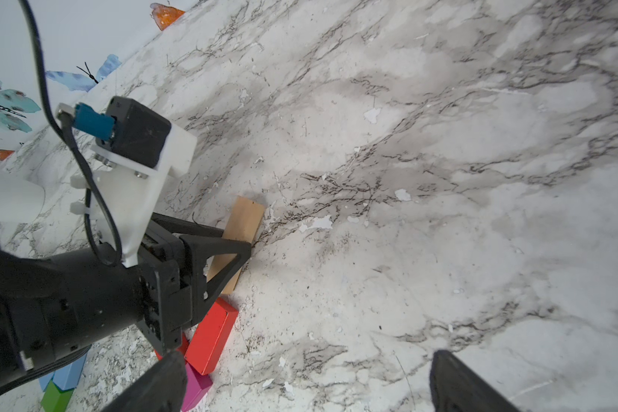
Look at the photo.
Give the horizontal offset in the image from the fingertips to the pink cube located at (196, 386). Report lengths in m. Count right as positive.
-0.099
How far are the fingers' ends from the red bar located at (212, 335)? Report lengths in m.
0.175
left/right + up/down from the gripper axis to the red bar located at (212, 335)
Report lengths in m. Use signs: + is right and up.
-0.086, -0.108
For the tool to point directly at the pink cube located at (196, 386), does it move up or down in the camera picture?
down
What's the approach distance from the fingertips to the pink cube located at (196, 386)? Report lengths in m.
0.084
